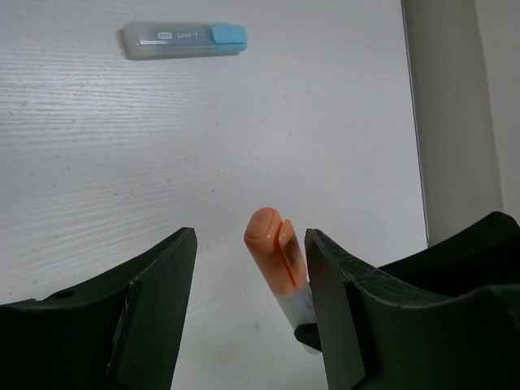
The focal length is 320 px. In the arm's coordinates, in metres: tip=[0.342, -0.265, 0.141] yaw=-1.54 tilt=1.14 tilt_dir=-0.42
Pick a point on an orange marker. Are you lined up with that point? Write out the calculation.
Orange marker: pixel (270, 236)
Where the gripper would land if lowered vertically: (249, 234)
Offset right in the image ≈ -0.004 m
Offset up in the image ≈ 0.000 m
Image right, in the arm's axes = (cos(yaw), sin(yaw)) = (cos(-1.54), sin(-1.54)) = (0.031, -1.000)
Image up, in the arm's axes = (-sin(yaw), cos(yaw)) = (1.000, 0.031)
Move = offset right × image right + offset up × image up = -0.004 × (0.031, -1.000) + 0.000 × (1.000, 0.031) = (0.000, 0.004) m
New position = tip + move = (0.342, -0.265) + (0.000, 0.004) = (0.342, -0.261) m
Length of the move = √(0.000² + 0.004²) = 0.004 m
Lined up (within 0.02 m)? 0.004 < 0.02, so yes
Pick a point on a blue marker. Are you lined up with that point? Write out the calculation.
Blue marker: pixel (147, 40)
Where the gripper would land if lowered vertically: (249, 234)
Offset right in the image ≈ -0.005 m
Offset up in the image ≈ 0.145 m
Image right, in the arm's axes = (cos(yaw), sin(yaw)) = (cos(-1.54), sin(-1.54)) = (0.031, -1.000)
Image up, in the arm's axes = (-sin(yaw), cos(yaw)) = (1.000, 0.031)
Move = offset right × image right + offset up × image up = -0.005 × (0.031, -1.000) + 0.145 × (1.000, 0.031) = (0.145, 0.009) m
New position = tip + move = (0.342, -0.265) + (0.145, 0.009) = (0.487, -0.256) m
Length of the move = √(0.145² + 0.009²) = 0.145 m
Lined up (within 0.02 m)? 0.145 ≥ 0.02, so no
